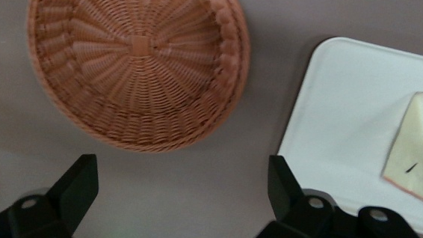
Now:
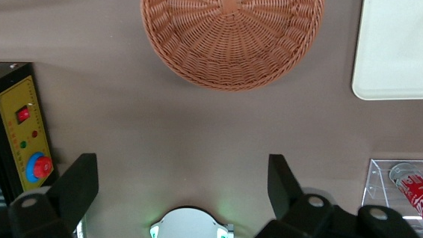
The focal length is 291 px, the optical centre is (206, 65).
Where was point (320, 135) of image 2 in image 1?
[225, 219]
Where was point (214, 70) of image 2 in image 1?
[108, 116]
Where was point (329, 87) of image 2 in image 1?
[245, 170]
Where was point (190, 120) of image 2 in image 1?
hidden
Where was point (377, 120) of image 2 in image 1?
hidden
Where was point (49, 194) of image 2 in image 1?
on the gripper
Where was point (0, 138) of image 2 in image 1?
out of view
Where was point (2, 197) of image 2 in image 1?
out of view
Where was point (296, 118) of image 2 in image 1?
[200, 193]
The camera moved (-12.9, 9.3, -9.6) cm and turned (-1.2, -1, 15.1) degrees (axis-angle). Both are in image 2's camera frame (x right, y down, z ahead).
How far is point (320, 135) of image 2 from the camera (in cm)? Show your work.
In image 1: (225, 219)
Lens distortion: small
With the camera's turn undone = (225, 219) rotated by (1.2, 1, -15.1) degrees = (268, 201)
Parallax in y = 201 - 135 = 66 px
Pixels from centre = 201 - 65 = 136 px
Depth = (focal length × move down - pixels from centre × move ahead) / parallax = (291 × 9.3 - 136 × (-9.6)) / 66 = (2706.3 - (-1305.6)) / 66 = 4011.9 / 66 = 60.8 cm
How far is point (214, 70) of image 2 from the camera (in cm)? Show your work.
In image 1: (108, 116)
Lens distortion: small
With the camera's turn undone = (108, 116) rotated by (1.2, 1, -15.1) degrees = (130, 132)
Parallax in x = 130 - 214 = -84 px
Pixels from centre = 130 - 206 = -76 px
Depth = (focal length × move right - pixels from centre × move ahead) / parallax = (291 × (-12.9) - (-76) × (-9.6)) / (-84) = (-3753.9 - 729.6) / (-84) = -4483.5 / (-84) = 53.4 cm
